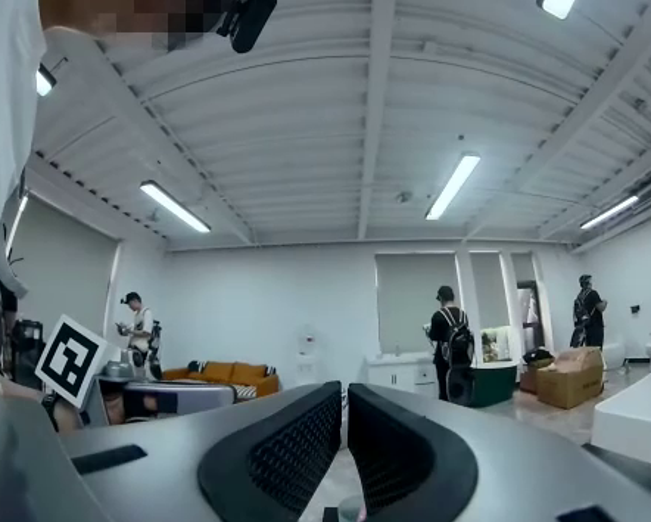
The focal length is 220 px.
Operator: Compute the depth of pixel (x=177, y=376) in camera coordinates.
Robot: 2.99 m
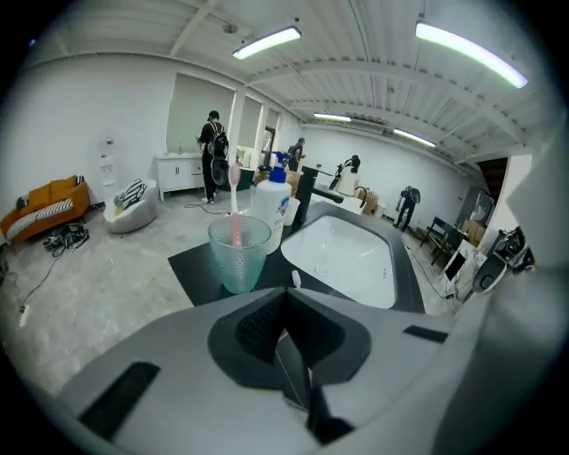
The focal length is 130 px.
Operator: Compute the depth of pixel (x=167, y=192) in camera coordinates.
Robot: 2.33 m
